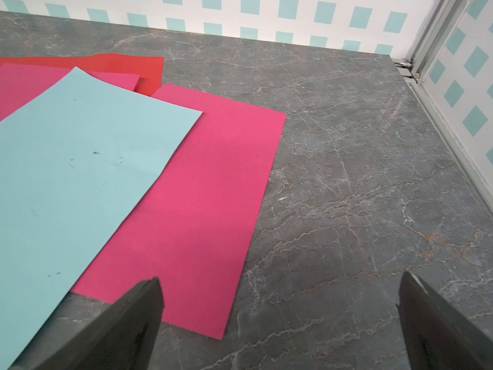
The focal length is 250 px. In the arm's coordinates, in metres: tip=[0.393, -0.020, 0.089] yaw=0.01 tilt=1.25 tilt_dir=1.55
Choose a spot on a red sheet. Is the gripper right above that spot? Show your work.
Red sheet: at (183, 237)
Where the gripper would land: (261, 346)
Error right in the picture: about -0.061 m
Error up in the picture: about 0.059 m
Picture right, in the arm's axes = (cos(yaw), sin(yaw)) = (cos(0.01), sin(0.01)) = (1.000, 0.010)
Picture up, in the arm's axes = (-sin(yaw), cos(yaw)) = (-0.010, 1.000)
Move = error right * picture right + error up * picture up = -0.061 * (1.000, 0.010) + 0.059 * (-0.010, 1.000) = (-0.062, 0.058) m
New position = tip + move = (0.393, -0.020) + (-0.062, 0.058) = (0.331, 0.038) m
Length of the move = sqrt((-0.062)^2 + 0.058^2) = 0.085 m
Lined up (within 0.02 m)? 0.085 >= 0.02, so no
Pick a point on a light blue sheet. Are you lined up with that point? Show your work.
Light blue sheet: at (33, 196)
Where the gripper would land: (261, 346)
Error right in the picture: about -0.178 m
Error up in the picture: about 0.081 m
Picture right, in the arm's axes = (cos(yaw), sin(yaw)) = (cos(0.01), sin(0.01)) = (1.000, 0.010)
Picture up, in the arm's axes = (-sin(yaw), cos(yaw)) = (-0.010, 1.000)
Move = error right * picture right + error up * picture up = -0.178 * (1.000, 0.010) + 0.081 * (-0.010, 1.000) = (-0.179, 0.079) m
New position = tip + move = (0.393, -0.020) + (-0.179, 0.079) = (0.214, 0.059) m
Length of the move = sqrt((-0.179)^2 + 0.079^2) = 0.196 m
Lined up (within 0.02 m)? 0.196 >= 0.02, so no
